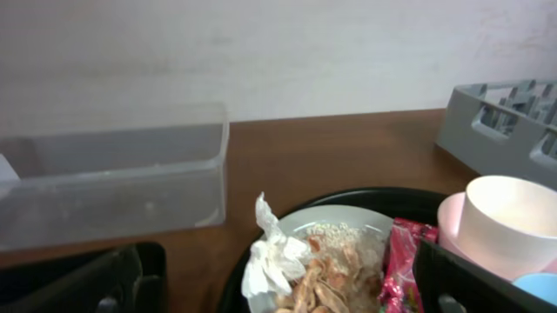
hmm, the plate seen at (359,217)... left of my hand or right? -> My answer: right.
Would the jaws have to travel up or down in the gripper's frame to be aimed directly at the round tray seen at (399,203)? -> You'd move down.
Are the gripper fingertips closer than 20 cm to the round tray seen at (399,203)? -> No.
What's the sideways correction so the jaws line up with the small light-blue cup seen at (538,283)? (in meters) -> About 0.164 m to the right.
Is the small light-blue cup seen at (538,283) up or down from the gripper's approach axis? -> Go down.
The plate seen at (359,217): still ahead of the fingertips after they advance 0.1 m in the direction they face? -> Yes.
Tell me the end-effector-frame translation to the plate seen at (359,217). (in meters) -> It's 0.093 m to the right, 0.136 m down and 0.193 m forward.
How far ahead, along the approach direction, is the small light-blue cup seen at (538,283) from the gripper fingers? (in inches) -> That'd be 2.1 in.
